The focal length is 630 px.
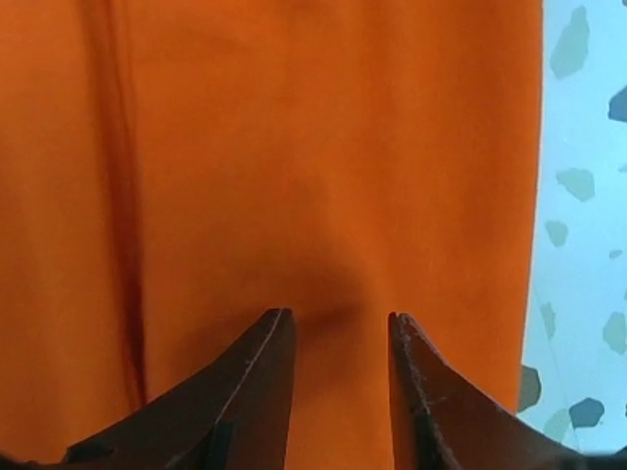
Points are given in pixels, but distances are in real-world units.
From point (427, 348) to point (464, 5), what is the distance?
3.43 inches

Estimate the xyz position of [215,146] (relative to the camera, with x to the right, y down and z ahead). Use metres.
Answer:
(-0.022, -0.020, 0.145)

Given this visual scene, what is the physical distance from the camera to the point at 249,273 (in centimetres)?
15.6

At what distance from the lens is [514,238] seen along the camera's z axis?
17.1 centimetres

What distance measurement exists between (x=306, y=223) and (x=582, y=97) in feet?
0.297

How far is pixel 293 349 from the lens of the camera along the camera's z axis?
14.2cm

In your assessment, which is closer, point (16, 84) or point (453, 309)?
point (16, 84)

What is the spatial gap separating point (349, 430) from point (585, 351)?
0.085m

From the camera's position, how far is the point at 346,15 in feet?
0.479

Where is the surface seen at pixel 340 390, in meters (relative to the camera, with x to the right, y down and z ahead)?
(0.008, 0.043, 0.174)

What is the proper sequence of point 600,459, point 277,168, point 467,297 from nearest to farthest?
point 600,459, point 277,168, point 467,297

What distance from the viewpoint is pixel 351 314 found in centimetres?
16.7

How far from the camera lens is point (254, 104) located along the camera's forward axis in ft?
0.477

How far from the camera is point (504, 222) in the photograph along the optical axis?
169mm

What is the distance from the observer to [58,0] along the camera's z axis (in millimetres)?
129

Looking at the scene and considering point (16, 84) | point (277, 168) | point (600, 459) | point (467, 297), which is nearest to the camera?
point (600, 459)

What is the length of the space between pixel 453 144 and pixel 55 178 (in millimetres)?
94

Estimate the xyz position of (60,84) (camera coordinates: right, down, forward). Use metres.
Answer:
(-0.051, -0.031, 0.133)

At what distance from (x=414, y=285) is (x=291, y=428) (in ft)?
0.167

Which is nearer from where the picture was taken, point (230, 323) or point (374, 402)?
point (230, 323)

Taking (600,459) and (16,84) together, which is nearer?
(600,459)

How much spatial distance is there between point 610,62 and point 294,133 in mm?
98

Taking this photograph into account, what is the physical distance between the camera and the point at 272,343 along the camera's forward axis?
0.122 meters
